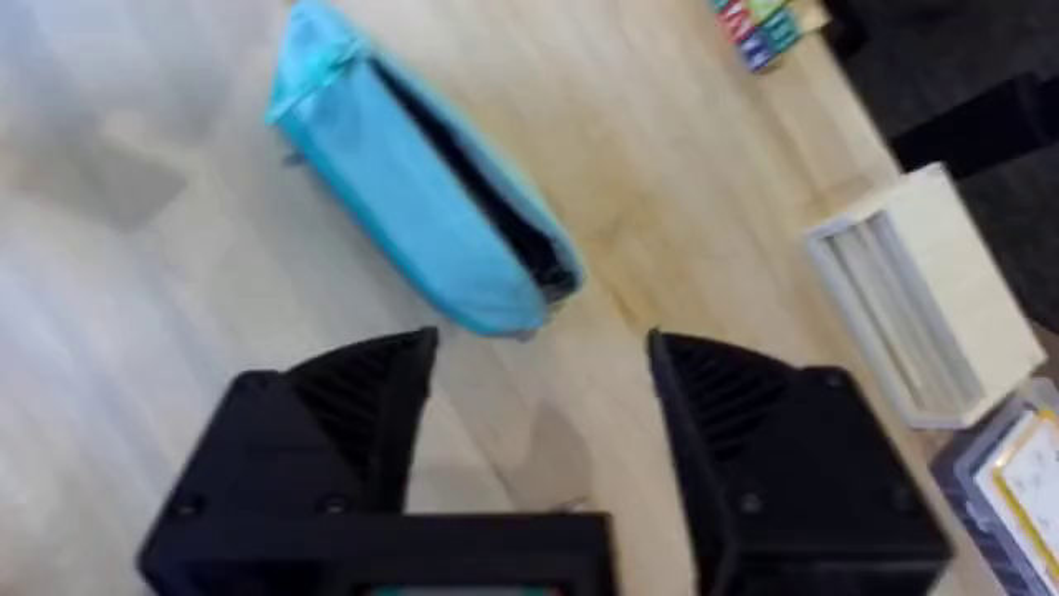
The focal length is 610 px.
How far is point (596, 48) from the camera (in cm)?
47.4
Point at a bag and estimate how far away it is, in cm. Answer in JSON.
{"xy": [457, 221], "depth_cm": 34.4}
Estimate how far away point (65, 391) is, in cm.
32.9
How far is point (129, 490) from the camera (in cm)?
32.9
